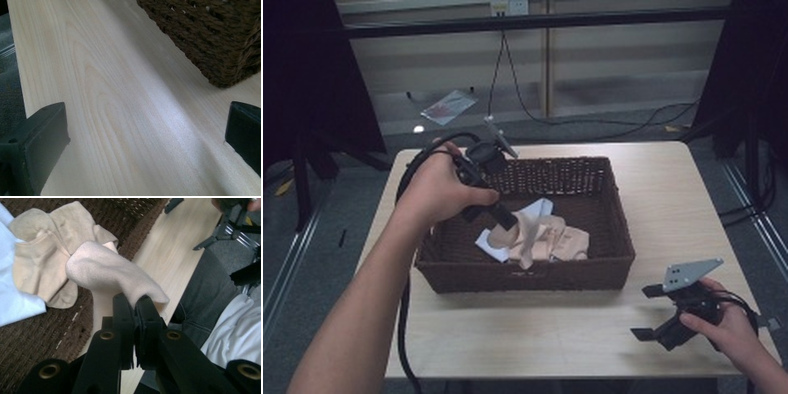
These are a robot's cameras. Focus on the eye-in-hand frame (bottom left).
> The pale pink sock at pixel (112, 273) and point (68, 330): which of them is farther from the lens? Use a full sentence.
Of the pale pink sock at pixel (112, 273) and point (68, 330), the one farther from the camera is point (68, 330).
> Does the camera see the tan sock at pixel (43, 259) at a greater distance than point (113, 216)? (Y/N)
N
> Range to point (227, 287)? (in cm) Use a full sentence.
The z-distance from the camera to point (227, 287) is 50.7 centimeters.
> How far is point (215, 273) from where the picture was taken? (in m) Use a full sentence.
Point (215, 273) is at a depth of 0.500 meters.
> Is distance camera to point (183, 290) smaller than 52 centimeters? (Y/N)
Y
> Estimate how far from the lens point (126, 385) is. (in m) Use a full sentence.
From where the picture was taken, point (126, 385) is about 0.331 meters away.
